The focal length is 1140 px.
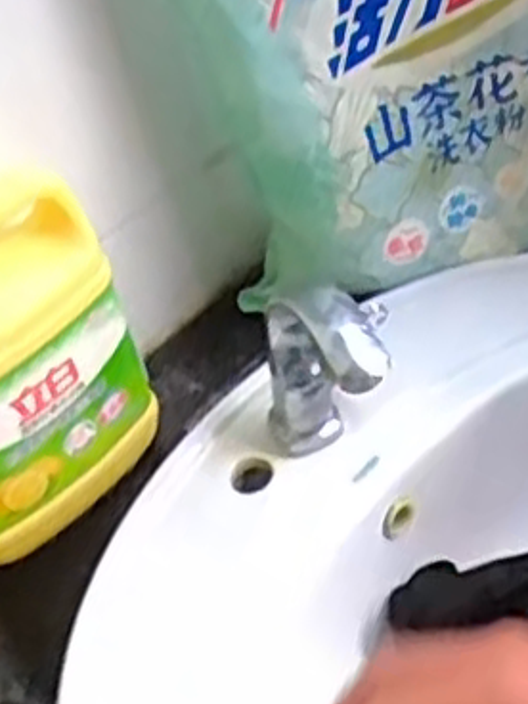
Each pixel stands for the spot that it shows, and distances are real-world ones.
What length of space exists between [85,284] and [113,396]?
0.09m

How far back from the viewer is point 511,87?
767 millimetres

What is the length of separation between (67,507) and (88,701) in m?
0.12

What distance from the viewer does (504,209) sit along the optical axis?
2.698 feet

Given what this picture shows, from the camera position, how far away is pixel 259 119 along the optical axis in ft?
2.32

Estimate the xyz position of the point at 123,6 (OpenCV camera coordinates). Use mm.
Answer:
(-84, -207, 685)

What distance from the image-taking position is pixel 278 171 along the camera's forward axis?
2.421 feet

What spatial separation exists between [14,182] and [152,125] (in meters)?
0.15

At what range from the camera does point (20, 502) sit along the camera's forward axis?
27.33 inches

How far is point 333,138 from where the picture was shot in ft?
2.38

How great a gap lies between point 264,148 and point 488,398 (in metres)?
0.23

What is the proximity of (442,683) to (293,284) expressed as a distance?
0.50 metres

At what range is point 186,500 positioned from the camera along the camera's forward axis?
0.78m

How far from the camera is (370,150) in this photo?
74.3 cm

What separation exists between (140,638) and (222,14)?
39.7cm

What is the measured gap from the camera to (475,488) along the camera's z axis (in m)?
0.79

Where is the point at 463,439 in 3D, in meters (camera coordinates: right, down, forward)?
(0.139, 0.060, 0.787)

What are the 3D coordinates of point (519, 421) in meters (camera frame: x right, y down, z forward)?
(0.176, 0.049, 0.781)
